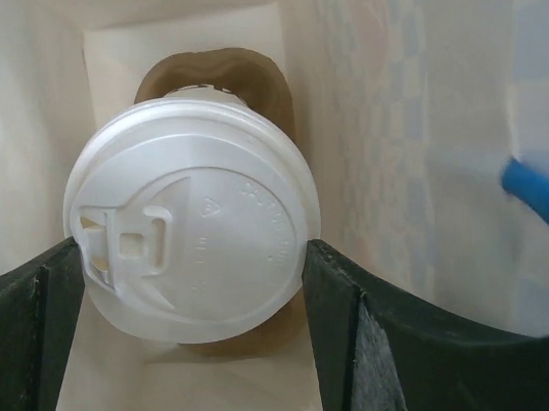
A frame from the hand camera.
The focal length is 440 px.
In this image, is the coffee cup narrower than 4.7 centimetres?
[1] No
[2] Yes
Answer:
1
